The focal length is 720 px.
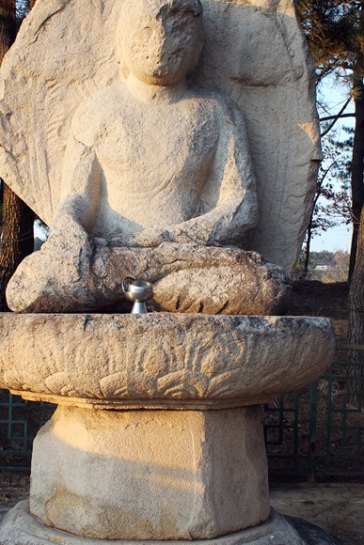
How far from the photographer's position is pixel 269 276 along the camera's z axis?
8.01ft

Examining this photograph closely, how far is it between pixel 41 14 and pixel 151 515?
210 centimetres

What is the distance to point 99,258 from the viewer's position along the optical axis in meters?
2.45

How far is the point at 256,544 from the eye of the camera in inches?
95.2

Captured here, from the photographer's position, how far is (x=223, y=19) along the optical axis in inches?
122

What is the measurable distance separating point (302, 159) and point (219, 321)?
1197 mm

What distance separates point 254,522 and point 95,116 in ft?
5.45

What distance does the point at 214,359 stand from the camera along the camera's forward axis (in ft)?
7.04

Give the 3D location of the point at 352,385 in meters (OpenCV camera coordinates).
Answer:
(1.76, 1.18, 7.55)

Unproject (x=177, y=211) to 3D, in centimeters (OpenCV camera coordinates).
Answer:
(-2, -24, 279)

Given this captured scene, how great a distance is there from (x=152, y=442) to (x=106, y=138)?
1.21 m

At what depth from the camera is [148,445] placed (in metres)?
2.34

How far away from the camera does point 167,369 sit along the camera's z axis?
213cm

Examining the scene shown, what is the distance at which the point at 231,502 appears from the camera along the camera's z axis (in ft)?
8.00

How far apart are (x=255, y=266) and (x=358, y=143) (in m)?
8.89

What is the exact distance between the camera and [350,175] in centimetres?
1240

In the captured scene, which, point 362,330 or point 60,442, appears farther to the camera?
point 362,330

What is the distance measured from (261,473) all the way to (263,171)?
1.27 m

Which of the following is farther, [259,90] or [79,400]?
[259,90]

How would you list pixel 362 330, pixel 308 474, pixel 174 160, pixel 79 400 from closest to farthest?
1. pixel 79 400
2. pixel 174 160
3. pixel 308 474
4. pixel 362 330

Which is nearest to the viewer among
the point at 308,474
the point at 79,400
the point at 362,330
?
the point at 79,400

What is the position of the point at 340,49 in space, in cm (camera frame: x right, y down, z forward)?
(131, -185, 602)

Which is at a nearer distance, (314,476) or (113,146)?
(113,146)
